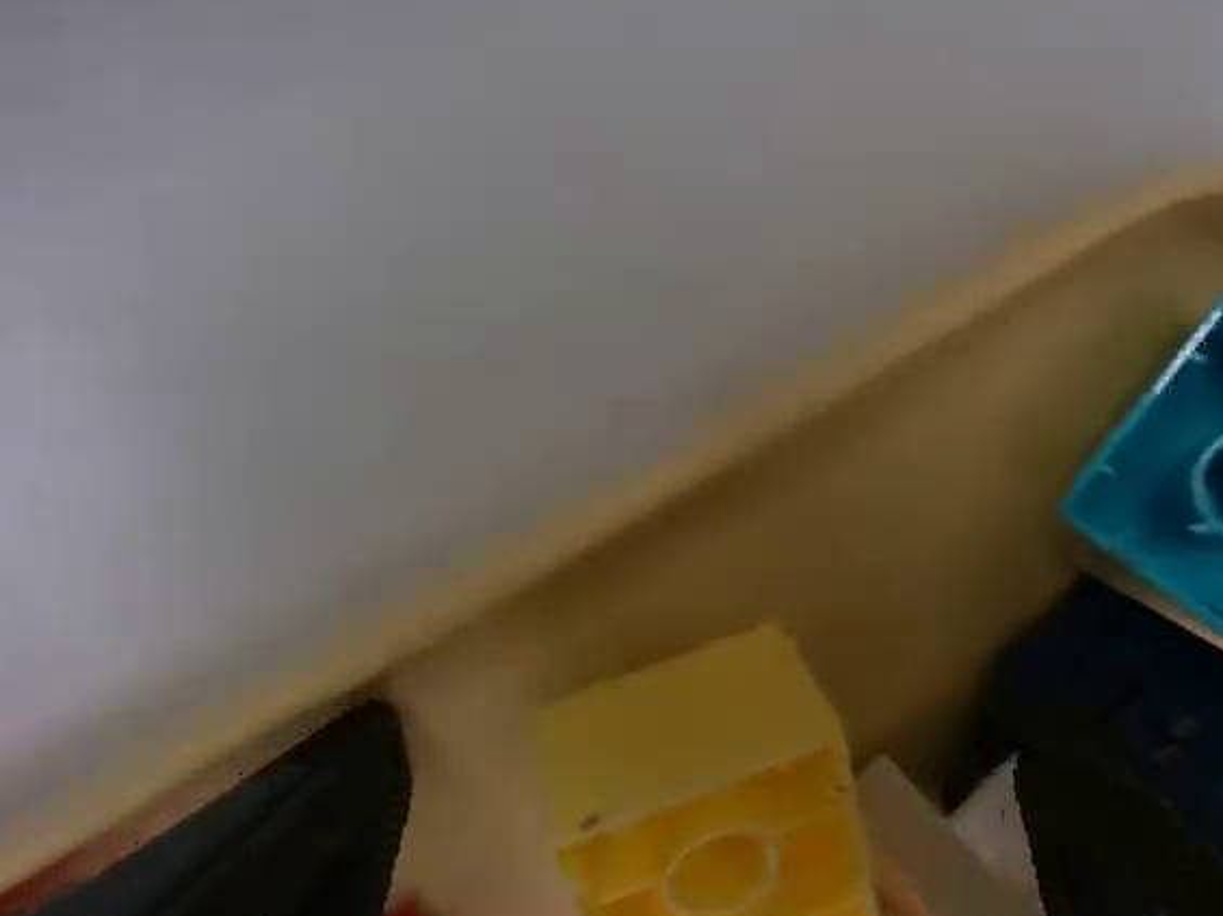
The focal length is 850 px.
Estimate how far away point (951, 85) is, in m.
0.092
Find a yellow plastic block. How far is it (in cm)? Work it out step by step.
Location: (695, 774)
Edges: (556, 834), (850, 781)
Apparent size = sqrt((850 - 556)**2 + (834 - 781)**2) = 299 px
Actual size ~ 3.1 cm
Depth = focal length * actual size / apparent size = 850 * 3.1 / 299 = 8.8 cm
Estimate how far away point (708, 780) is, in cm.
8.7
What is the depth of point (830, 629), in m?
0.112
